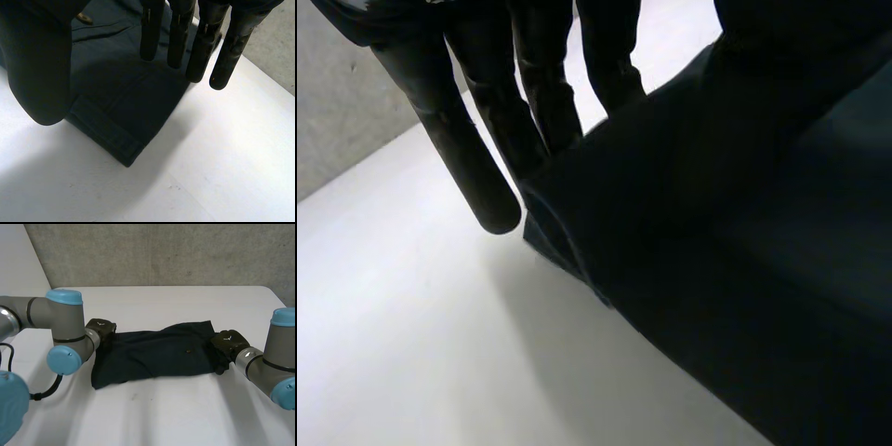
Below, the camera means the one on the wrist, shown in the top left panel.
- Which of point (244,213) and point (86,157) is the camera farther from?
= point (244,213)
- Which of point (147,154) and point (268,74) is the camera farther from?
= point (268,74)
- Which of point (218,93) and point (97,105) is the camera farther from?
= point (218,93)
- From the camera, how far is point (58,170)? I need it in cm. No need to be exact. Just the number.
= 12
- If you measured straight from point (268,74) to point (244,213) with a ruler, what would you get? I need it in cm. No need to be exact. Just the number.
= 52
